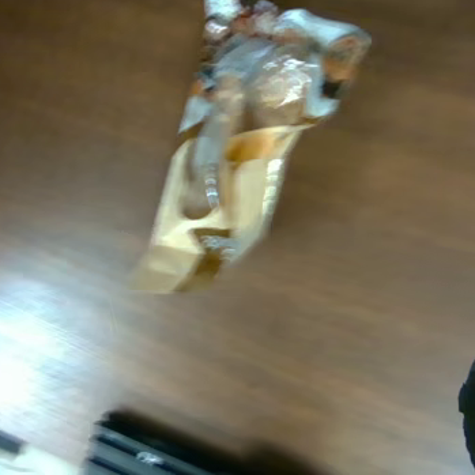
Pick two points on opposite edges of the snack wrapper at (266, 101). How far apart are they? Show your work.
Physical span ≈ 16.8 cm
Edge pixels: (224, 267), (290, 10)
Span in the image = √((290 - 224)² + (267 - 10)²) = 265 px
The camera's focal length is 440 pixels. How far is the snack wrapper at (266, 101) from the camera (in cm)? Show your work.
Depth = focal length · physical span / span in the image = 440 · 16.8 / 265 = 27.9 cm
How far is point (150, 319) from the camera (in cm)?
35.1
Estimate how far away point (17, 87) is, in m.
0.35
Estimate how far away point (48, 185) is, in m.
0.36
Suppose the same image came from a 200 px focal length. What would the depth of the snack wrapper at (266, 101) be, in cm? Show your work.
Depth = focal length · physical span / span in the image = 200 · 16.8 / 265 = 12.7 cm
